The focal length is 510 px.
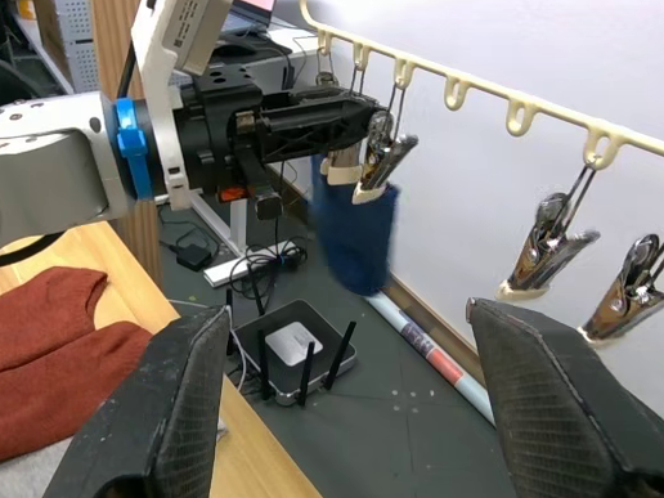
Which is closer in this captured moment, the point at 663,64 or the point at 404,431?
the point at 663,64

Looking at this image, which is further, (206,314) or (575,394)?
(206,314)

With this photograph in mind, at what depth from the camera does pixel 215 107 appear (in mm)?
246

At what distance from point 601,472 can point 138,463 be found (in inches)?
2.28

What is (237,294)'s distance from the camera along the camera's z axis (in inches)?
51.21

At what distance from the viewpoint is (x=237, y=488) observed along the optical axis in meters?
0.328

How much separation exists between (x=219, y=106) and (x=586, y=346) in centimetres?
21.2

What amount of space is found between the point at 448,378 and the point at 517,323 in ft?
3.795

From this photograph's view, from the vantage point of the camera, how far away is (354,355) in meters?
1.156

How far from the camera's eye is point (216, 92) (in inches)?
9.70

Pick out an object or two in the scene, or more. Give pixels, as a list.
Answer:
- blue sock (358,233)

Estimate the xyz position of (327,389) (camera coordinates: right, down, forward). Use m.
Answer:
(-0.010, 0.314, 1.108)

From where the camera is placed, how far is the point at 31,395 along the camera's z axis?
35.2 centimetres

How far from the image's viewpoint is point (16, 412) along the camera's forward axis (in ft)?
1.109

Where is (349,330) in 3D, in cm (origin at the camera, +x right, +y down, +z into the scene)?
(3.6, 17.0, 104.3)

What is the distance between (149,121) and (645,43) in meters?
0.795

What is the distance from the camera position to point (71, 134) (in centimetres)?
22.8

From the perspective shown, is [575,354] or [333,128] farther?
[333,128]
